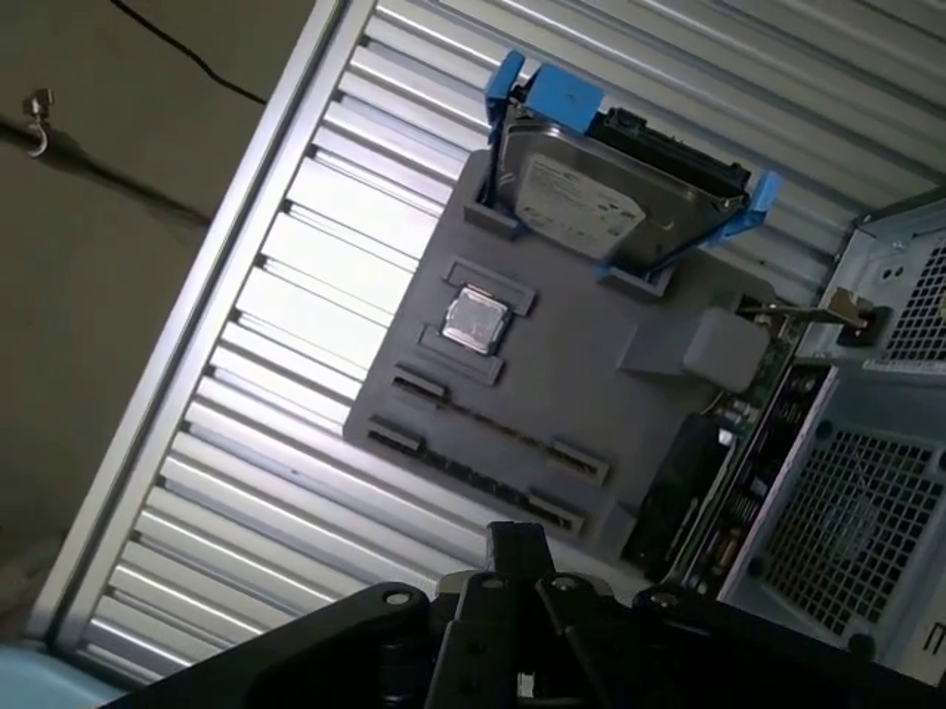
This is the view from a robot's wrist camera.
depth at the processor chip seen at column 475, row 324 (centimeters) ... 35.9
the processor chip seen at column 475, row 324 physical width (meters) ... 0.036
